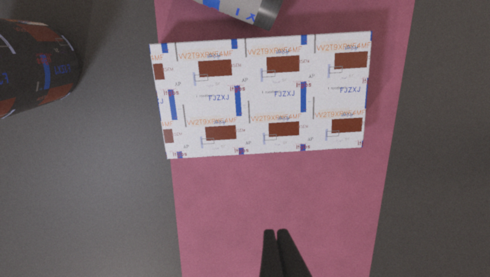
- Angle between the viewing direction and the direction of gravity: 19°
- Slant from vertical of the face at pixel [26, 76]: 0°
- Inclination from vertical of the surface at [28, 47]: 0°
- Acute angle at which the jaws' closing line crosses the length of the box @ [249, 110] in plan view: 2°
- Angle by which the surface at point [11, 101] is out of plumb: 0°
